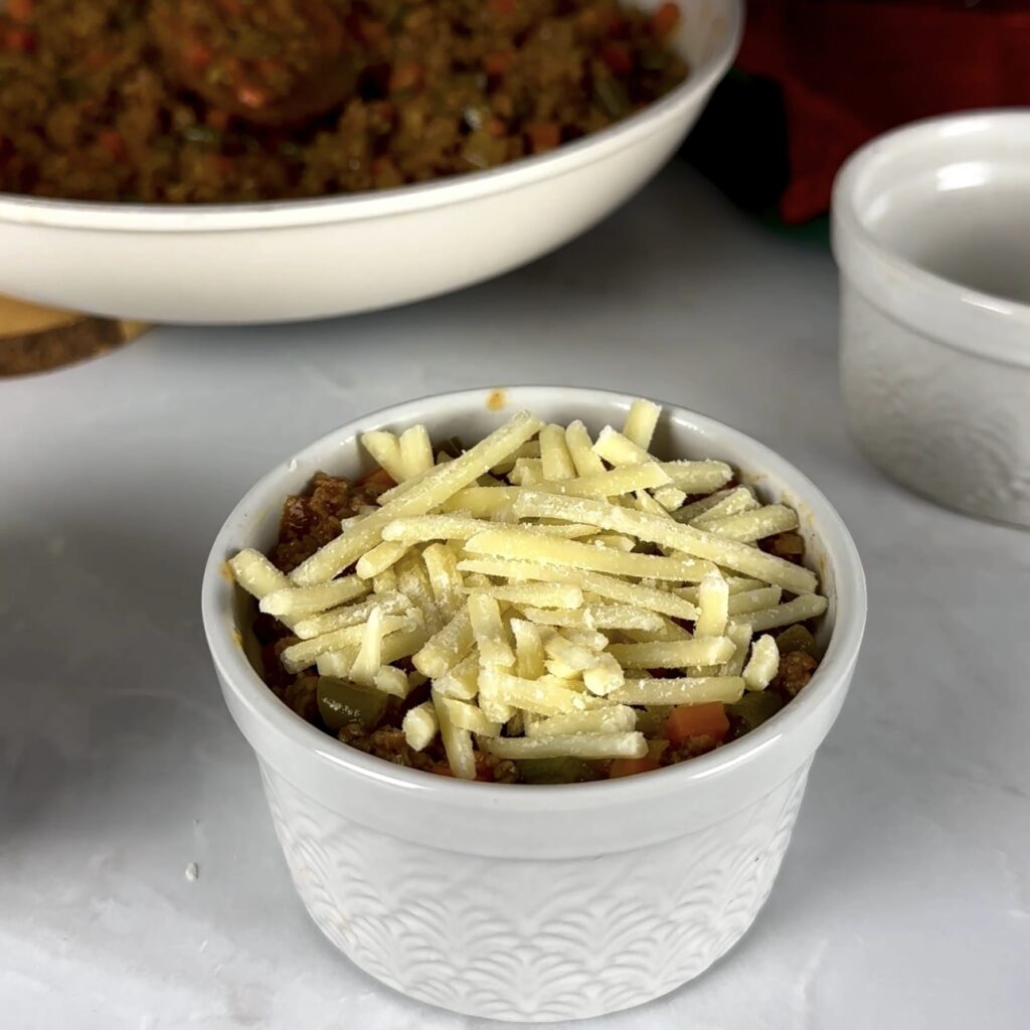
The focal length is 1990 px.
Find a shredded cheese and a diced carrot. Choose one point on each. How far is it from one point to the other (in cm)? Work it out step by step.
Shredded cheese: at (542, 590), depth ≈ 29.7 cm
Diced carrot: at (696, 722), depth ≈ 28.8 cm
Difference across the image ≈ 2.9 cm
Depth difference = 29.7 - 28.8 = 0.9 cm
Total distance = √(difference across the image² + depth difference²) = √(2.9² + 0.9²) = 3.0 cm
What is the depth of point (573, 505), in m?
0.312
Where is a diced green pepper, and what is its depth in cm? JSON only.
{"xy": [555, 770], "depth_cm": 28.3}
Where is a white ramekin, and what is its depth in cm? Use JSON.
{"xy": [532, 846], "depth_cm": 27.2}
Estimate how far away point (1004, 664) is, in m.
0.374
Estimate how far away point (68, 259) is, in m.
0.403
